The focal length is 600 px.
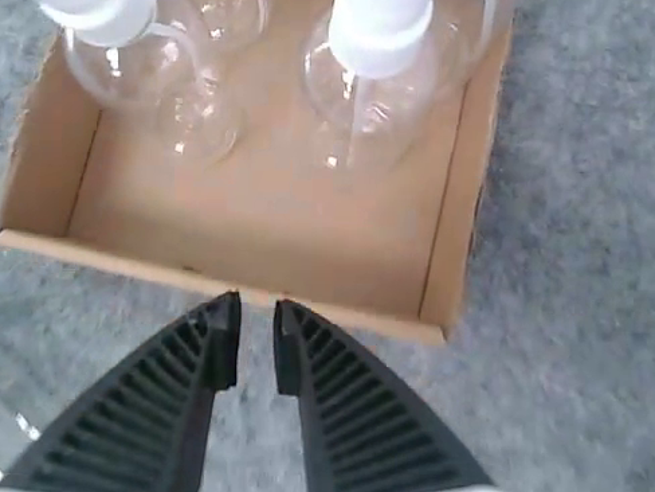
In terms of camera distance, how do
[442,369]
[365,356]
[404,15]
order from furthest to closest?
[442,369] → [404,15] → [365,356]

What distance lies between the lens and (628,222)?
0.260 metres

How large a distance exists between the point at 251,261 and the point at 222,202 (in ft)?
0.095

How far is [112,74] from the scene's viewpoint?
0.561 feet

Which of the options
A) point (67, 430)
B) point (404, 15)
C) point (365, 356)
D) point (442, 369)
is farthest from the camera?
point (442, 369)

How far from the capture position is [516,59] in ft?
0.895

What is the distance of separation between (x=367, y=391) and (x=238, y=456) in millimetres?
157

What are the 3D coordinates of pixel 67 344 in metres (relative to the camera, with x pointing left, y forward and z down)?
(0.108, 0.250, 0.041)

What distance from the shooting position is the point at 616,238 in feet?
0.849

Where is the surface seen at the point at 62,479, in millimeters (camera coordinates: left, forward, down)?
(36, 84, 32)

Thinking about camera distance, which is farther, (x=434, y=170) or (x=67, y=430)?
(x=434, y=170)

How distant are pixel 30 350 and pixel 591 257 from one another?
0.774ft

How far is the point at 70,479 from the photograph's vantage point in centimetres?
8.4

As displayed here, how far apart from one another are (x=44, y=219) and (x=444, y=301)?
6.37 inches

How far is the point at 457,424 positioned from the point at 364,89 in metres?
0.145

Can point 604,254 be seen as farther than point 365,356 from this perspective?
Yes

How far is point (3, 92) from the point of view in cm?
26.8

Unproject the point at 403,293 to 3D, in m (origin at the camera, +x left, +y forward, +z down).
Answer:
(-0.032, 0.258, 0.020)

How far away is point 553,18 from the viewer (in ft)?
0.904

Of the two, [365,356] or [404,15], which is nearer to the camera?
[365,356]

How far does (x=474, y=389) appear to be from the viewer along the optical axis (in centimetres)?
24.9

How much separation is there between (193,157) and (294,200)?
0.048 m

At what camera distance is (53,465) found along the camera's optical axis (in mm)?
86
